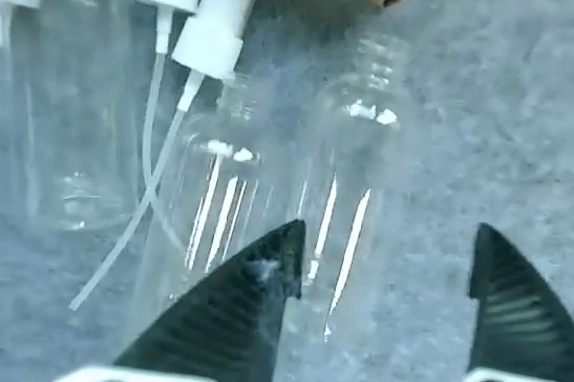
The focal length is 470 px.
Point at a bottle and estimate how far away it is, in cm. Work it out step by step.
Pixel: (68, 44)
Edge pixels: (12, 69), (129, 64)
Apparent span = sqrt((129 - 12)**2 + (69 - 64)**2) = 117 px
Real span ~ 4.8 cm
Distance from the camera = focal length * real span / apparent span = 470 * 4.8 / 117 = 19.3 cm
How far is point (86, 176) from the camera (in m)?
0.200
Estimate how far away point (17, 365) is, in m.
0.215
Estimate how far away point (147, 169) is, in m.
0.199
